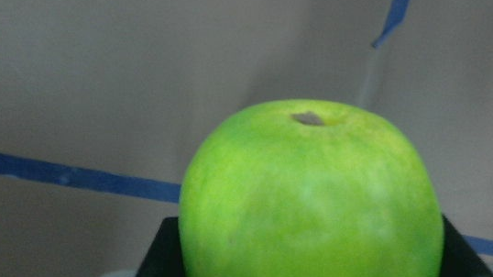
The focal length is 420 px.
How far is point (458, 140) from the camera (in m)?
0.247
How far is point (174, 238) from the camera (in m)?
0.134
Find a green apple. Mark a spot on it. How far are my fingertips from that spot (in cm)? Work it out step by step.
Where the fingertips would meet: pixel (301, 228), depth ≈ 16.0 cm
Green apple: pixel (307, 197), depth ≈ 12.8 cm
Ahead = object depth - fingertip depth = 12.8 - 16.0 = -3.2 cm
Right of the fingertips ≈ -0.1 cm
Down from the fingertips ≈ -2.1 cm
Straight-line distance = sqrt(ahead^2 + right^2 + down^2) = sqrt((-3.2)^2 + (-0.1)^2 + (-2.1)^2) = 3.8 cm
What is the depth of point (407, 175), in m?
0.148
